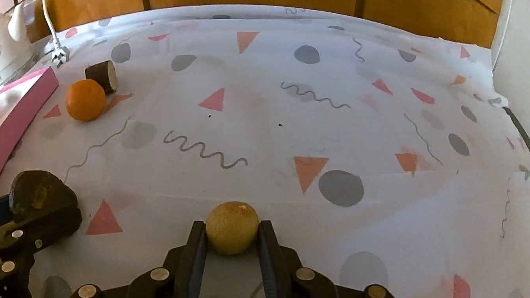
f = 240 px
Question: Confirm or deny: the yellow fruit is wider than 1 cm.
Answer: yes

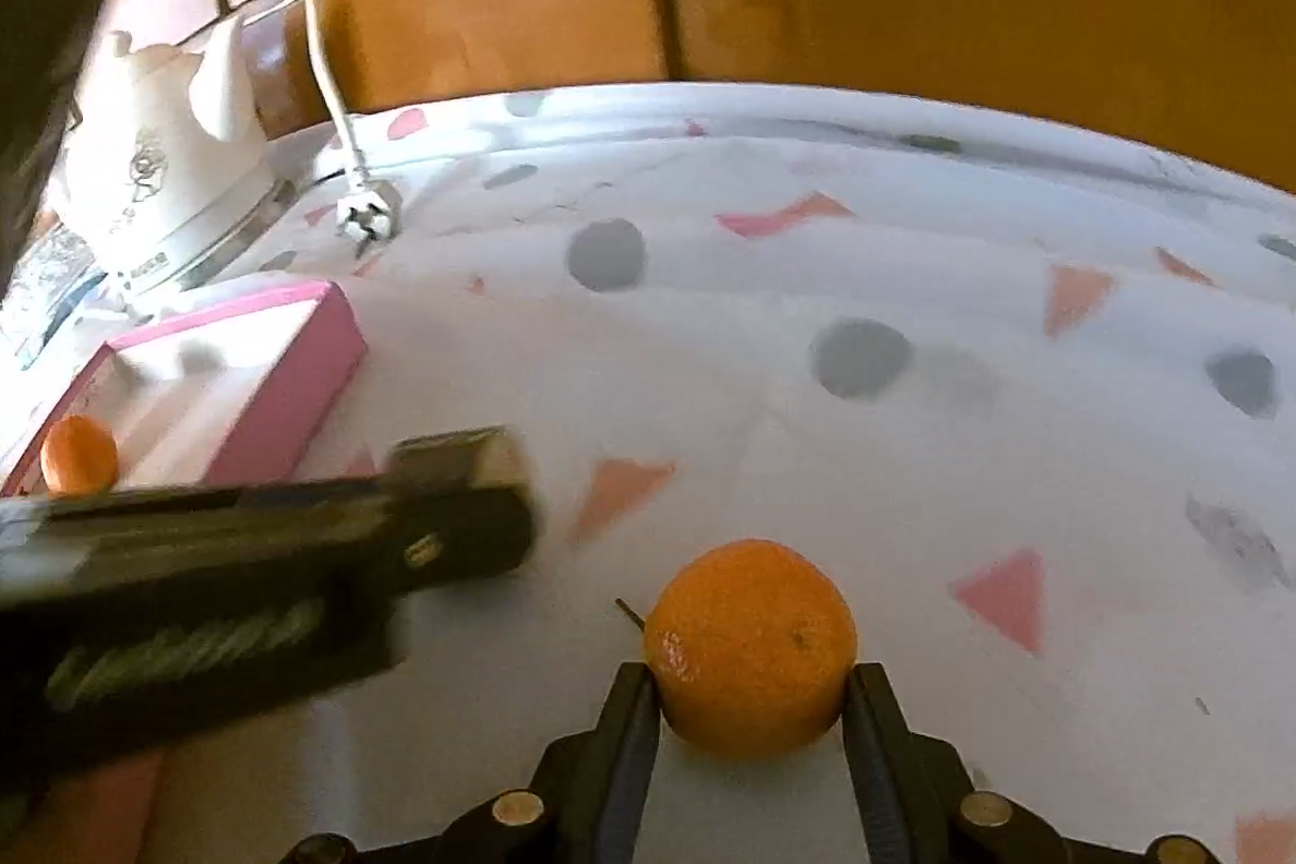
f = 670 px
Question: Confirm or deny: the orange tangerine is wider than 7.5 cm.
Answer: no

